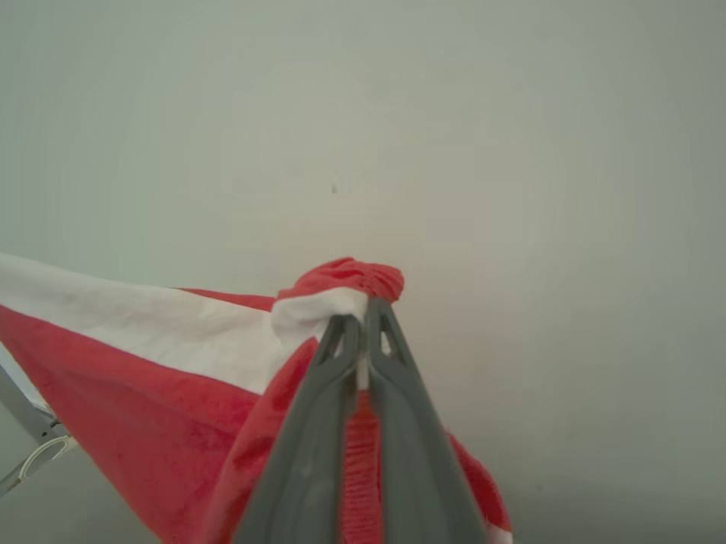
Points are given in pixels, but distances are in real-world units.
Query: What's the straight distance from the spot at pixel column 504, row 380 over to the spot at pixel column 699, row 239?
Result: 6.5 in
Query: quick q: the spot at pixel column 144, row 224 farther from cam than the spot at pixel column 699, row 239?
Result: Yep
Query: What's the distance to the spot at pixel column 562, row 294 from the camera position?
Result: 10.0 in
Query: Tell me the distance between the spot at pixel column 626, row 341 and the spot at pixel column 562, row 294.
Result: 2.3 in
Query: How do the spot at pixel column 570, row 228 and the spot at pixel column 504, row 380 compare, which is closer to the camera?
Result: The spot at pixel column 570, row 228
Query: Is the spot at pixel column 606, row 112 nearer the camera than the spot at pixel column 626, row 341, or is it the reverse?
Result: The spot at pixel column 606, row 112
Query: The spot at pixel column 144, row 224 is how far from the spot at pixel column 570, row 228?
Result: 14.6 in
